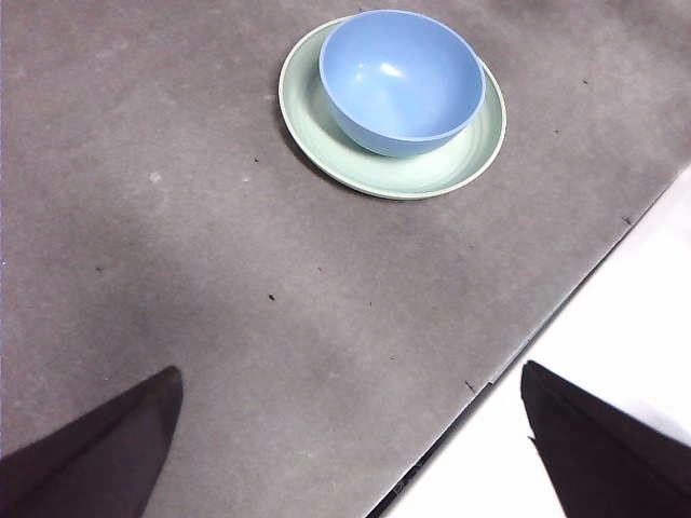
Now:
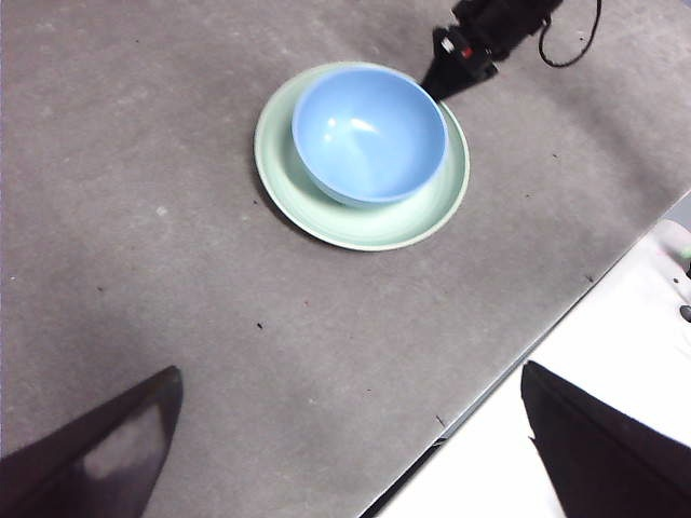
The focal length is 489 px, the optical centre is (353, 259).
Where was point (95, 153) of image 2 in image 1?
[77, 117]
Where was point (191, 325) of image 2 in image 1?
[199, 301]
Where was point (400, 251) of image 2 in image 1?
[420, 205]
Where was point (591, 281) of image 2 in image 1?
[628, 223]
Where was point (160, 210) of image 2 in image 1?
[153, 177]
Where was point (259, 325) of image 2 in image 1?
[271, 297]
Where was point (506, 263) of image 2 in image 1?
[535, 210]
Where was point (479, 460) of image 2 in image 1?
[513, 425]
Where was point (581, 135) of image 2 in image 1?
[614, 56]
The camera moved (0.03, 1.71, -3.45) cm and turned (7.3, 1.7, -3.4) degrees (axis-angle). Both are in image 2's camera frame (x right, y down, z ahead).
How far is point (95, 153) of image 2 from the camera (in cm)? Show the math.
Same point in image 1: (77, 117)
Lens distortion: small
Without the rotation = (77, 117) rotated by (-7.3, -1.7, 3.4) degrees = (73, 165)
Disparity in x = 73 - 95 = -22 px
Pixels from centre = 73 - 353 = -280 px
Depth = (focal length × move right - pixels from centre × move ahead) / disparity = (489 × 0.03 - (-280) × (-3.45)) / (-22) = (14.67 - 966) / (-22) = -951.33 / (-22) = 43.2 cm
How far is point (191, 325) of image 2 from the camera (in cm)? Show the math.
Same point in image 1: (199, 301)
Lens distortion: small
Without the rotation = (199, 301) rotated by (-7.3, -1.7, 3.4) degrees = (176, 356)
Disparity in y = 356 - 325 = 31 px
Pixels from centre = 356 - 259 = 97 px
Depth = (focal length × move down - pixels from centre × move ahead) / disparity = (489 × 1.71 - 97 × (-3.45)) / 31 = (836.19 - (-334.65)) / 31 = 1170.84 / 31 = 37.8 cm
